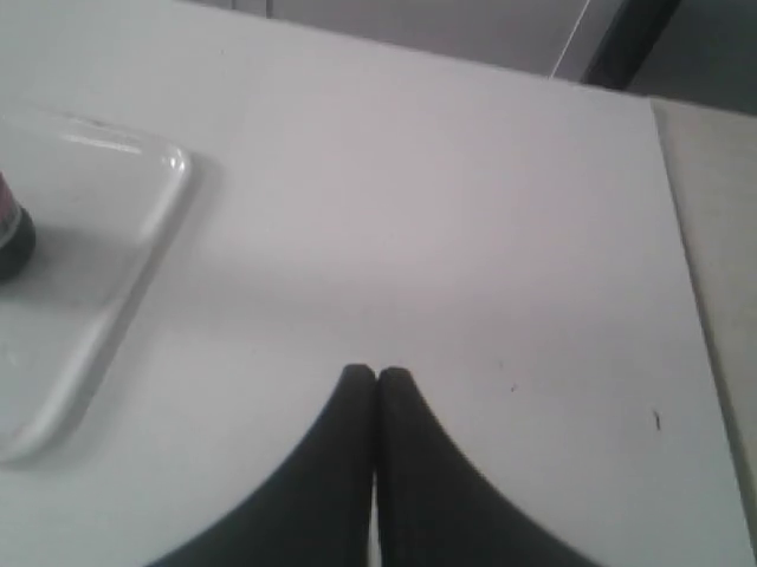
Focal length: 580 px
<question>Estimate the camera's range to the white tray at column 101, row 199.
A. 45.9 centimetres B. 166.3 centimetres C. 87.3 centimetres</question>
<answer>A.</answer>
